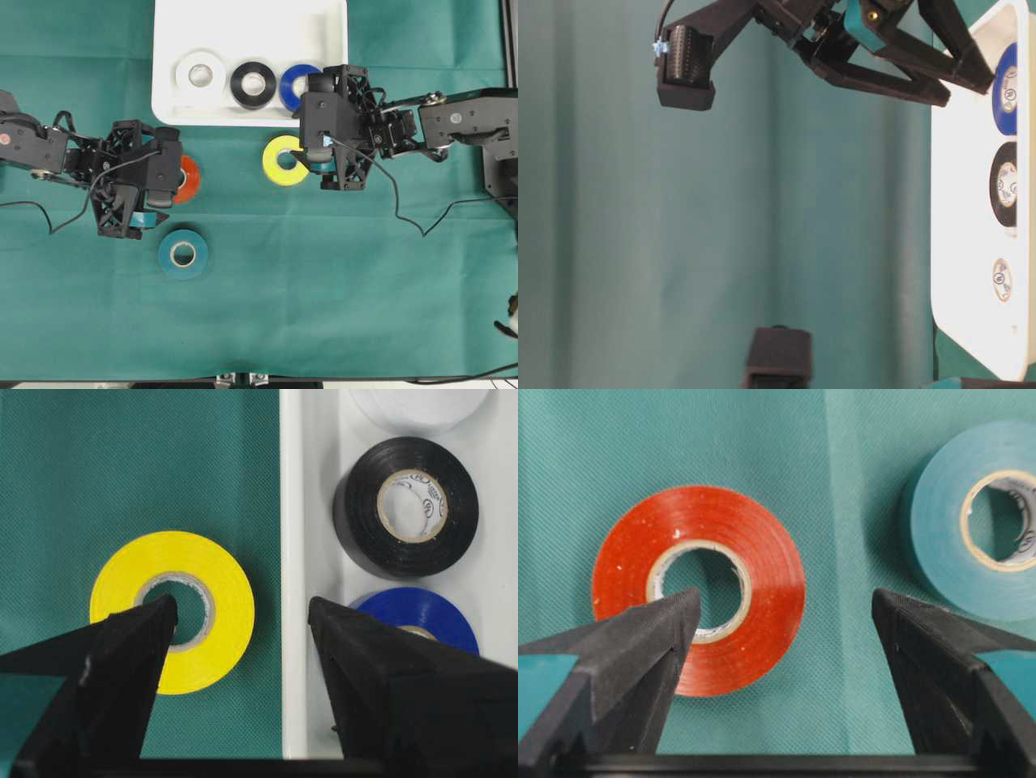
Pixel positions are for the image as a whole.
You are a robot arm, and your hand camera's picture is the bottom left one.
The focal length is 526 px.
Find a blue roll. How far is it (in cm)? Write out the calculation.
Position in the image: (421, 616)
Opposite edges: (415, 628), (428, 590)
Size in the image = sqrt((428 - 415)**2 + (628 - 590)**2) = 40 px
Actual size ~ 2.0 cm
Depth = focal length * actual size / size in the image = 526 * 2.0 / 40 = 26.3 cm
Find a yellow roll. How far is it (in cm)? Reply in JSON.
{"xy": [230, 611], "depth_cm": 24.4}
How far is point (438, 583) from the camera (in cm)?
28.1
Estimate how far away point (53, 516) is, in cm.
25.2
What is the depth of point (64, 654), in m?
0.10
